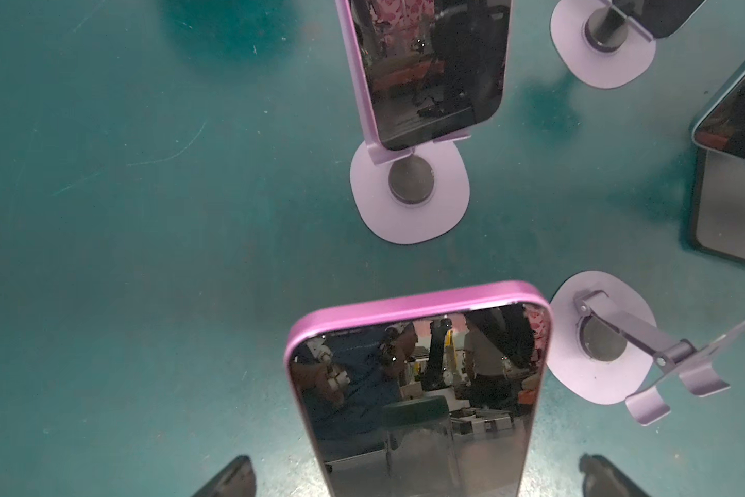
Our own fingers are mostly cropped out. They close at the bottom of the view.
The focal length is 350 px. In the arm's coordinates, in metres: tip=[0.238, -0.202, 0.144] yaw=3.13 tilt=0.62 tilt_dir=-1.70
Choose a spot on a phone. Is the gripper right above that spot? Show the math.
Phone: at (420, 434)
Spot straight below the gripper: (407, 459)
Offset right in the picture ~ 0.003 m
Offset up in the picture ~ 0.008 m
Picture right, in the arm's axes = (cos(yaw), sin(yaw)) = (cos(3.13), sin(3.13)) = (-1.000, 0.012)
Picture up, in the arm's axes = (-sin(yaw), cos(yaw)) = (-0.012, -1.000)
Move = offset right * picture right + offset up * picture up = 0.003 * (-1.000, 0.012) + 0.008 * (-0.012, -1.000) = (-0.003, -0.008) m
Goal = tip + move = (0.238, -0.202) + (-0.003, -0.008) = (0.235, -0.210) m
Length of the move = sqrt((-0.003)**2 + (-0.008)**2) = 0.009 m
Lined up (within 0.02 m)? 0.009 < 0.02, so yes
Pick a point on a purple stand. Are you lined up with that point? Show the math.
Purple stand: at (602, 69)
Spot straight below the gripper: (407, 459)
Offset right in the picture ~ 0.162 m
Offset up in the picture ~ 0.232 m
Picture right, in the arm's axes = (cos(yaw), sin(yaw)) = (cos(3.13), sin(3.13)) = (-1.000, 0.012)
Picture up, in the arm's axes = (-sin(yaw), cos(yaw)) = (-0.012, -1.000)
Move = offset right * picture right + offset up * picture up = 0.162 * (-1.000, 0.012) + 0.232 * (-0.012, -1.000) = (-0.165, -0.230) m
Goal = tip + move = (0.238, -0.202) + (-0.165, -0.230) = (0.073, -0.432) m
Length of the move = sqrt((-0.165)**2 + (-0.230)**2) = 0.283 m
Lined up (within 0.02 m)? 0.283 >= 0.02, so no
